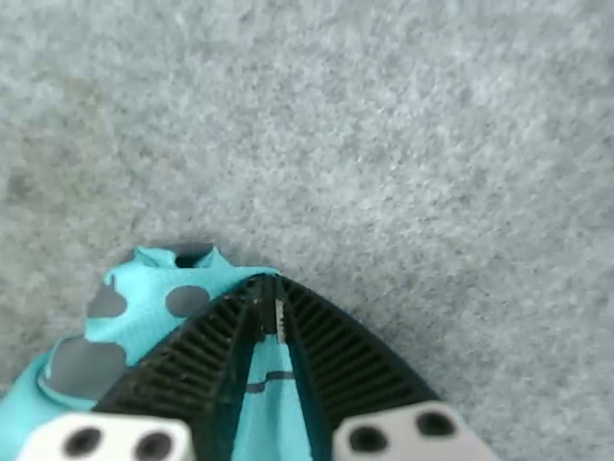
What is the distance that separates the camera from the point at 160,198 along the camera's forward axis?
0.374ft

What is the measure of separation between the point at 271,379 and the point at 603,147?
10.7 cm

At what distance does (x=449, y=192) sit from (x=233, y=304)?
0.209 ft

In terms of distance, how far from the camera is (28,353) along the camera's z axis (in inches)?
5.00

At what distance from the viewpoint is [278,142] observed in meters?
0.110

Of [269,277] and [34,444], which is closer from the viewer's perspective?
[34,444]

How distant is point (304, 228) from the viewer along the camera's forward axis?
0.385 ft

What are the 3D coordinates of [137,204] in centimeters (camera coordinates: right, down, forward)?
(-4.3, -0.5, 11.4)

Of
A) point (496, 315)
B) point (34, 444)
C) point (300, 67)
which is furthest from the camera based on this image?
point (496, 315)

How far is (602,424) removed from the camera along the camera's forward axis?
138 mm

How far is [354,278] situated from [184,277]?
0.046 m

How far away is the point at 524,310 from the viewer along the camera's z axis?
0.126 m

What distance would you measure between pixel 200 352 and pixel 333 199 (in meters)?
0.050

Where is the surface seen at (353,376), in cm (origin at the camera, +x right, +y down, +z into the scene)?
(1.1, 3.1, 9.0)

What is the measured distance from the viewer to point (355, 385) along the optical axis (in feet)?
0.289

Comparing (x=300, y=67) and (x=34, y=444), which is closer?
(x=34, y=444)

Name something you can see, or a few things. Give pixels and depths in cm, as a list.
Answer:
- teal shirt (145, 307): 11.1 cm

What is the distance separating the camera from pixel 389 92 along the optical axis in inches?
4.22
